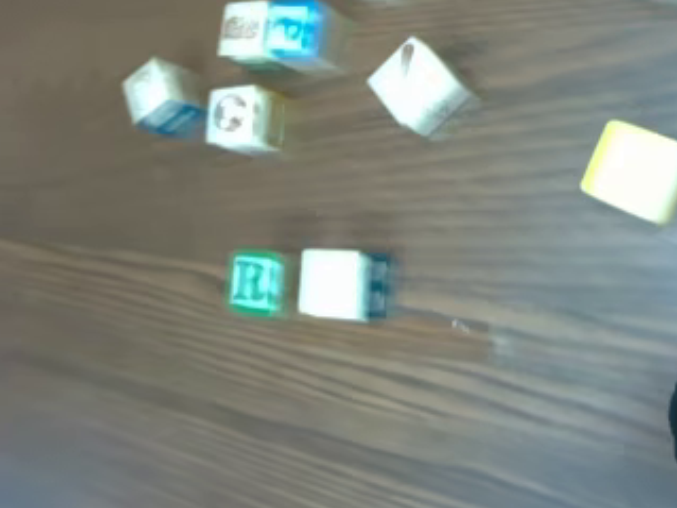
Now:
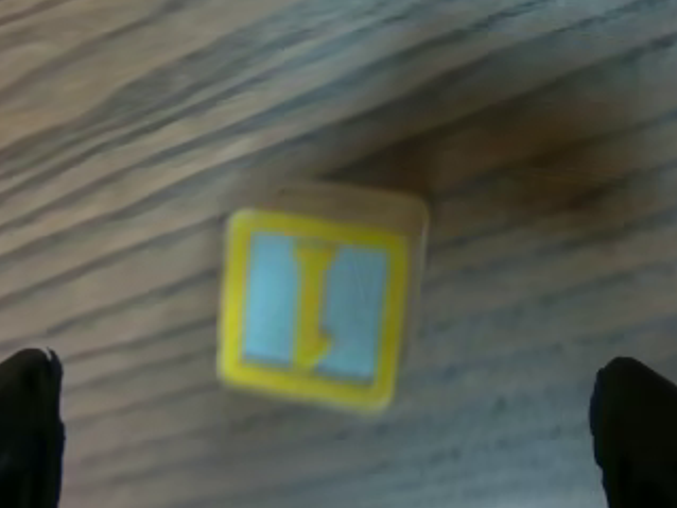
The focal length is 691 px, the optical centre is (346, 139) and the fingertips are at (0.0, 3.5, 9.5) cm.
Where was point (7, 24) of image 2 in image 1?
[506, 35]
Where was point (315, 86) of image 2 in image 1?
[653, 95]
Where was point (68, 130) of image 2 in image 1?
[522, 88]
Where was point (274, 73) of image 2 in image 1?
[634, 85]
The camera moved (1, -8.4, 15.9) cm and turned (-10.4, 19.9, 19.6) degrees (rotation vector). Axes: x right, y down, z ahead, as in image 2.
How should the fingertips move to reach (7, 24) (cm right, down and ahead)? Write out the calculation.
Same point in image 1: (506, 35)
Lens distortion: small
Without the rotation = (506, 35) rotated by (10.4, -19.9, -19.6) degrees = (200, -104)
Disparity in x = 200 - 7 = 193 px
Pixels from centre = 200 - 346 = -146 px
Depth = (focal length * move right - pixels from centre * move ahead) / disparity = (691 * 1 - (-146) * 15.9) / 193 = (691 - (-2321.4)) / 193 = 3012.4 / 193 = 15.6 cm
Right of the camera = (x - centre x) * depth / focal length = (7 - 346) * 15.6 / 691 = -7.7 cm
Down from the camera = (y - centre y) * depth / focal length = (24 - 139) * 15.6 / 691 = -2.6 cm
Offset = (right, down, depth) - fingertips = (-7.7, -2.6, 15.6) - (0.0, 3.5, 9.5) = (-7.7, -6.1, 6.1) cm
If I closed now, would that point be between the fingertips? no
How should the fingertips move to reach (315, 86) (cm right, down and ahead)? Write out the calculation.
Same point in image 1: (653, 95)
Lens distortion: small
Without the rotation = (653, 95) rotated by (10.4, -19.9, -19.6) degrees = (354, -82)
Disparity in y = -82 - 86 = -168 px
Pixels from centre = -82 - 139 = -221 px
Depth = (focal length * move down - pixels from centre * move ahead) / disparity = (691 * (-8.4) - (-221) * 15.9) / (-168) = (-5804.4 - (-3513.9)) / (-168) = -2290.5 / (-168) = 13.6 cm
Right of the camera = (x - centre x) * depth / focal length = (315 - 346) * 13.6 / 691 = -0.6 cm
Down from the camera = (y - centre y) * depth / focal length = (86 - 139) * 13.6 / 691 = -1.0 cm
Offset = (right, down, depth) - fingertips = (-0.6, -1.0, 13.6) - (0.0, 3.5, 9.5) = (-0.6, -4.5, 4.1) cm
If I closed now, would that point be between the fingertips? no
